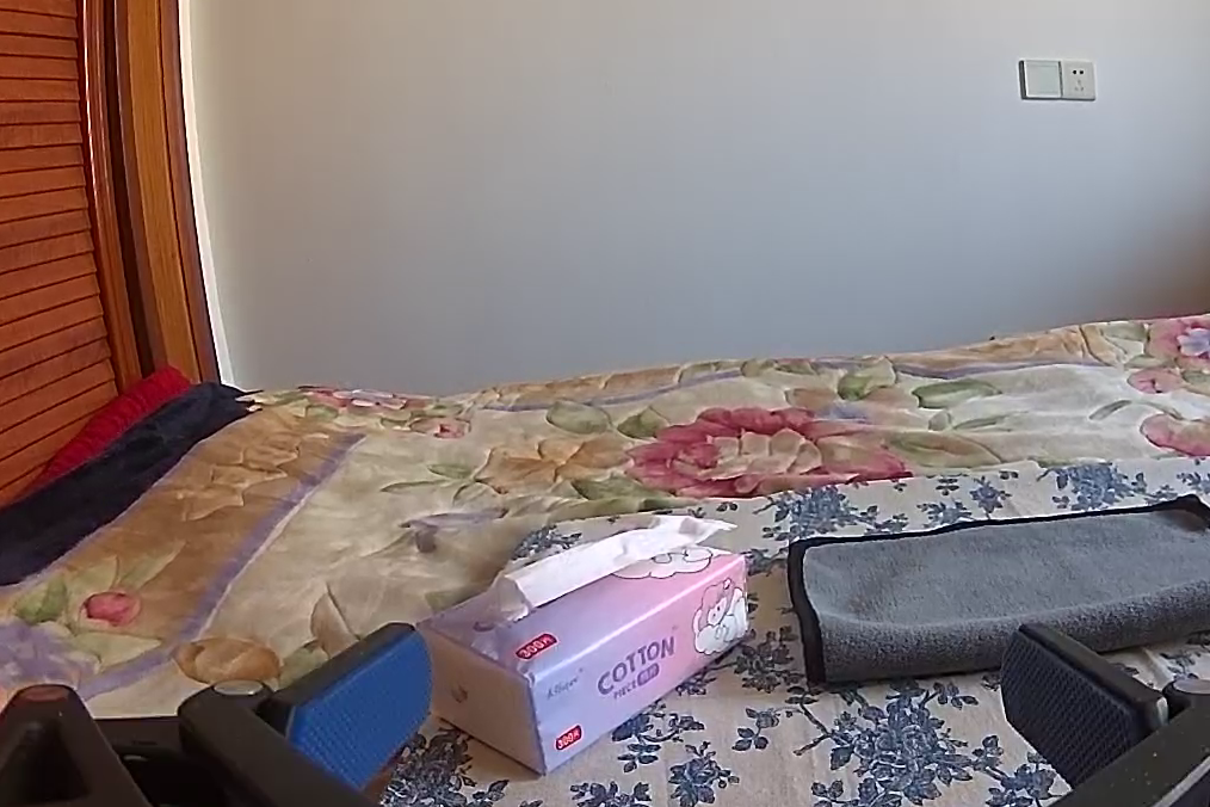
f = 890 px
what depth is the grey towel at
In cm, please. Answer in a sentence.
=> The picture puts the grey towel at a depth of 46.1 cm.
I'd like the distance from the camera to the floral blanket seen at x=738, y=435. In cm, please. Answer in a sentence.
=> In camera coordinates, the floral blanket has a depth of 85.0 cm.
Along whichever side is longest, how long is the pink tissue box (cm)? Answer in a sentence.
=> At full length, the pink tissue box measures close to 15.3 cm.
